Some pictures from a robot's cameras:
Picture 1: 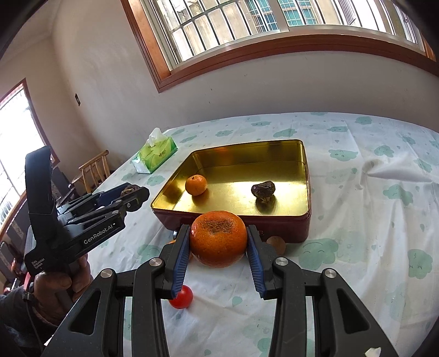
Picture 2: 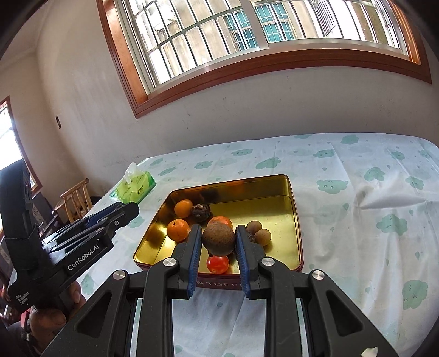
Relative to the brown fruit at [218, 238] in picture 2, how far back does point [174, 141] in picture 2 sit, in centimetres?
76.4 centimeters.
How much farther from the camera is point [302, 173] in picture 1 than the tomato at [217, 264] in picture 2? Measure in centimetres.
7.0 centimeters.
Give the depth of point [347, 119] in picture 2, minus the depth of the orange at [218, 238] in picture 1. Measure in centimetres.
35.4 centimeters.
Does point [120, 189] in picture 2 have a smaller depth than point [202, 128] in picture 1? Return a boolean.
True
